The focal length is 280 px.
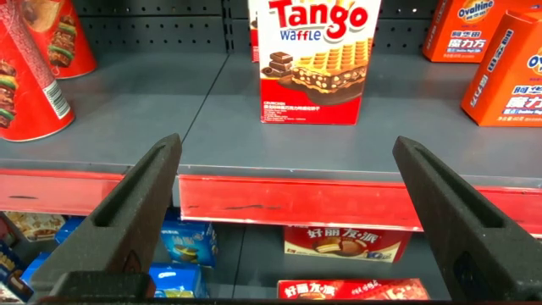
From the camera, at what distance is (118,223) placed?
0.076 metres

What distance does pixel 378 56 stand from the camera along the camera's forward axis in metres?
0.439

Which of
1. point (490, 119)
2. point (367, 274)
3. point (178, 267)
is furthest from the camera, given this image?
point (367, 274)

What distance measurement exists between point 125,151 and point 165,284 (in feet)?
0.946

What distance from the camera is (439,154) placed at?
0.243 meters

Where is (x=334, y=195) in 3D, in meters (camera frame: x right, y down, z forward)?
(0.051, 0.035, 0.224)

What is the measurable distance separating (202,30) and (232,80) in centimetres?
14.3

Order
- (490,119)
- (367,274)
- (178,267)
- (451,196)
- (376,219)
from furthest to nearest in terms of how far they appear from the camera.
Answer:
(367,274) → (178,267) → (490,119) → (376,219) → (451,196)

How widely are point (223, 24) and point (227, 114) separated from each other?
0.716ft

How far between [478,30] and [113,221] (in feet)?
1.578

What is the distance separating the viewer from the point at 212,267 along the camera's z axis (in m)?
0.593

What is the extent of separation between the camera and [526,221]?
220 millimetres

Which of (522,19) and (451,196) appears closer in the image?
(451,196)

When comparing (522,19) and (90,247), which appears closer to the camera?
(90,247)

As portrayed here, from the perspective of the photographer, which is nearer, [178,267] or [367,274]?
[178,267]

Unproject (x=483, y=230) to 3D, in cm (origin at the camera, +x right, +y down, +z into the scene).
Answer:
(5.7, 2.1, 7.4)

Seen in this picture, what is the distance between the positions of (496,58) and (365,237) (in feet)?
1.326

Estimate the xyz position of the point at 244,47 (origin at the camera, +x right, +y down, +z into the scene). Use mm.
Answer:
(-43, -169, 456)

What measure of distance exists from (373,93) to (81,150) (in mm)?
319

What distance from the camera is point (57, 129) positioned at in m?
0.286

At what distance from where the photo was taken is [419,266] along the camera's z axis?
59.7 centimetres

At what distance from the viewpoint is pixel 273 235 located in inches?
25.86

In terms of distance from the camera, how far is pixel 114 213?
0.080 meters
